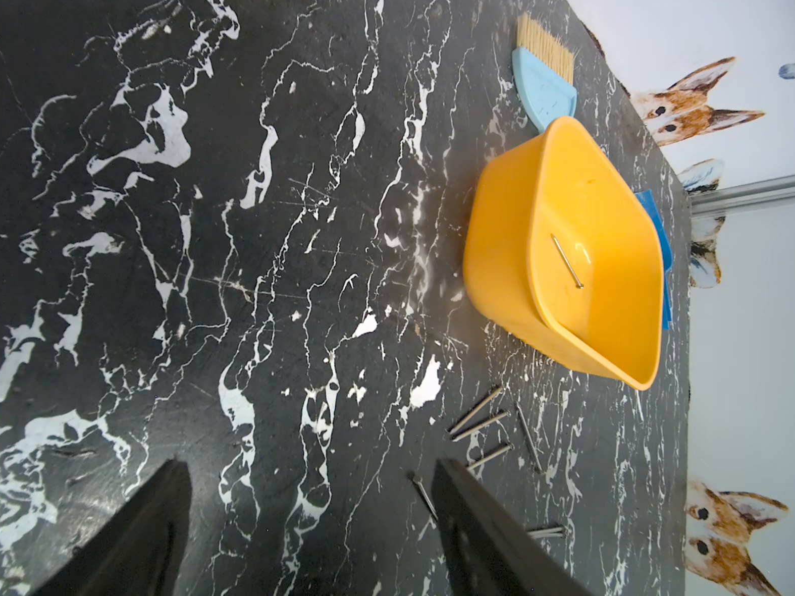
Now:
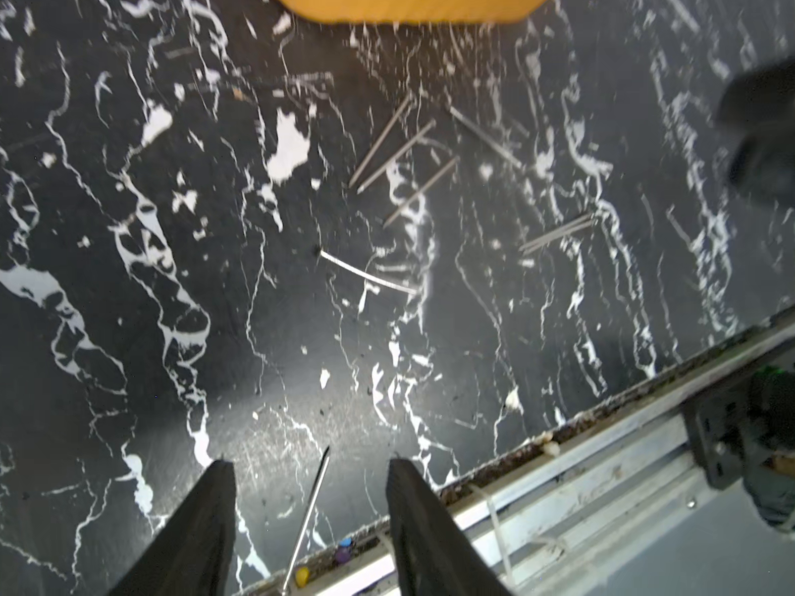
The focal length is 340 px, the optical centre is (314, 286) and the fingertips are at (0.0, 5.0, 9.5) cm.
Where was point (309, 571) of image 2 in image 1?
out of view
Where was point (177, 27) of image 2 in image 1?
[405, 266]
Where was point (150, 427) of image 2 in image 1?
[250, 581]
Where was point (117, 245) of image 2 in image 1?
[304, 405]
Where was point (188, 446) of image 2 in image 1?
out of view
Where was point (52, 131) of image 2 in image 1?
[308, 297]
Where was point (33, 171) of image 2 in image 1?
[283, 319]
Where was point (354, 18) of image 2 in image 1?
[491, 317]
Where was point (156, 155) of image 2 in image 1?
[356, 348]
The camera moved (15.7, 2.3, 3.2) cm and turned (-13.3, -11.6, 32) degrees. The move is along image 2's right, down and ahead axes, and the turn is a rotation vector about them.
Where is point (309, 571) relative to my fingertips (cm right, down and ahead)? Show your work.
Match in image 1: out of view, so can't triangulate
Depth by eye ≈ 19.0 cm
Right of the camera ≈ -0.3 cm
Down from the camera ≈ 15.0 cm
Offset = (right, down, depth) - fingertips = (-0.3, 15.0, 19.0) - (0.0, 5.0, 9.5) = (-0.3, 10.0, 9.5) cm
Between the fingers? no
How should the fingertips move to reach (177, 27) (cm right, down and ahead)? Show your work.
Match in image 1: (405, 266)
Lens distortion: small
With the camera's turn undone = (405, 266) rotated by (13.3, 11.6, -32) degrees = (437, 110)
Shift in x = 437 - 177 = 260 px
Pixels from centre = 437 - 314 = 123 px
Depth = (focal length * move right - pixels from centre * move ahead) / shift = (340 * 15.7 - 123 * 3.2) / 260 = (5338 - 393.6) / 260 = 4944.4 / 260 = 19.0 cm
Right of the camera ≈ -7.7 cm
Down from the camera ≈ -13.6 cm
Offset = (right, down, depth) - fingertips = (-7.7, -13.6, 19.0) - (0.0, 5.0, 9.5) = (-7.7, -18.6, 9.5) cm
Between the fingers? no
